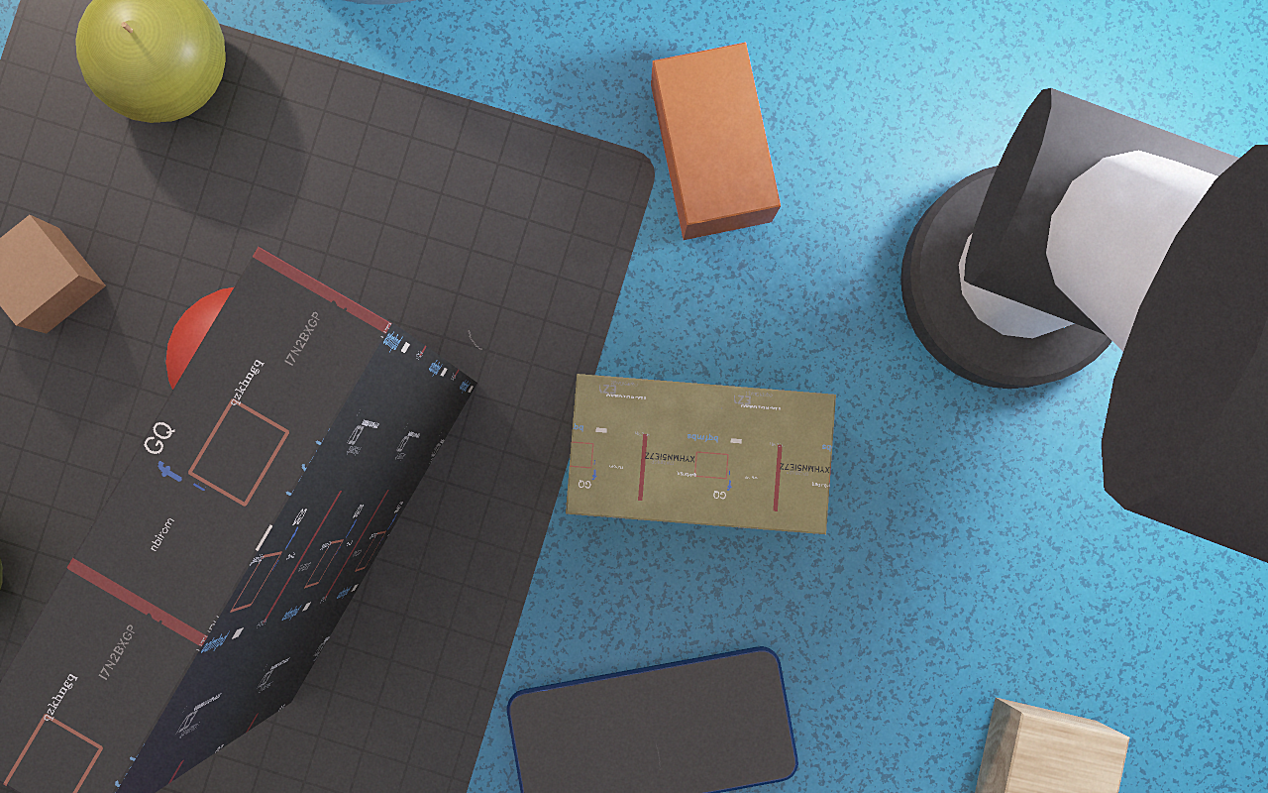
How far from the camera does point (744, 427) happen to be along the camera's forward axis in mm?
721

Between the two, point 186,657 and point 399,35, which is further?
point 399,35

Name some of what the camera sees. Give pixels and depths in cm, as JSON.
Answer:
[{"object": "box", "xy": [700, 454], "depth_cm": 72.0}]

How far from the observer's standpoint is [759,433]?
2.366ft

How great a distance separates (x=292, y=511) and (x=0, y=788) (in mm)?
384

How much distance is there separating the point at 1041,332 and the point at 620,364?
218 mm

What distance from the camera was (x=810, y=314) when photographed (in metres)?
0.807

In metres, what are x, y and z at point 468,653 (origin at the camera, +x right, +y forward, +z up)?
(-0.088, 0.795, -0.136)

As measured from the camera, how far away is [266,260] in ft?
1.649

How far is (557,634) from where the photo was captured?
79.6 cm

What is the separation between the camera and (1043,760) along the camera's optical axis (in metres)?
0.740

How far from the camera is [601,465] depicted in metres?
0.720

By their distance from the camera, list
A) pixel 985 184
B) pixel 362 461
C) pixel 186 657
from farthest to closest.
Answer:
pixel 985 184
pixel 362 461
pixel 186 657

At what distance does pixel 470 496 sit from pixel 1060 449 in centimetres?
31.7

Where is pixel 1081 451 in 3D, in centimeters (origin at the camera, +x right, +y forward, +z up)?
(24.0, 80.4, -2.9)

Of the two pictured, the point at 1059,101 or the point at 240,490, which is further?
the point at 1059,101

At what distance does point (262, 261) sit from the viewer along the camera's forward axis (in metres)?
0.502

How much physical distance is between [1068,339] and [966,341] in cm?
5.3
